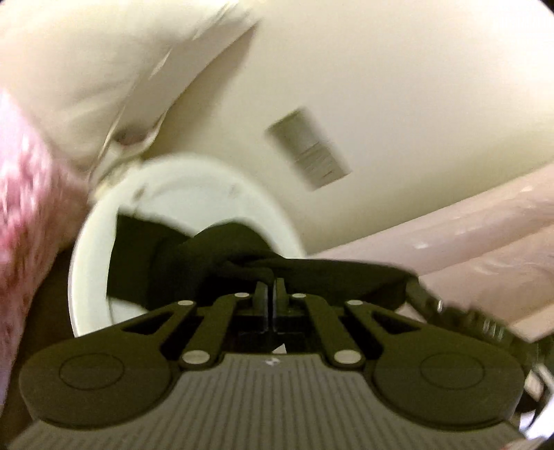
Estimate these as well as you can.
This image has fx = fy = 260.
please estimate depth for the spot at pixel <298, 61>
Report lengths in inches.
13.7 in
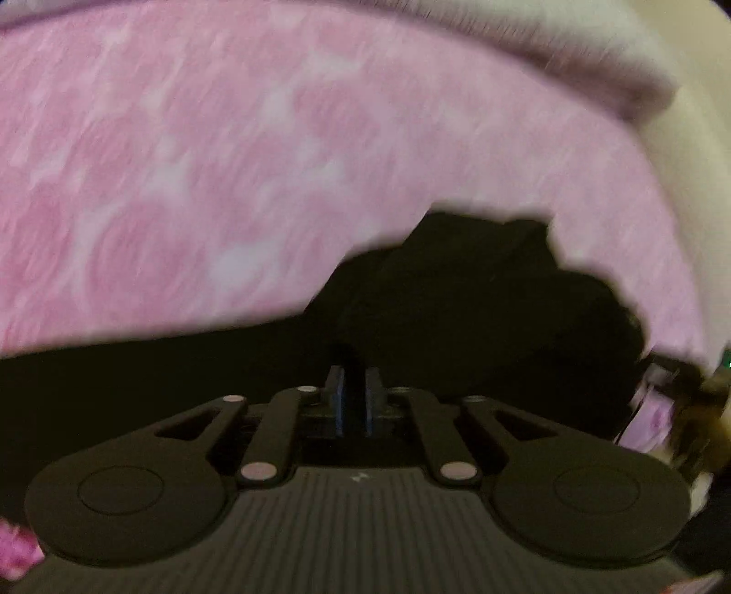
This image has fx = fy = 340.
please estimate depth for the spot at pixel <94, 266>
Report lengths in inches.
8.5 in
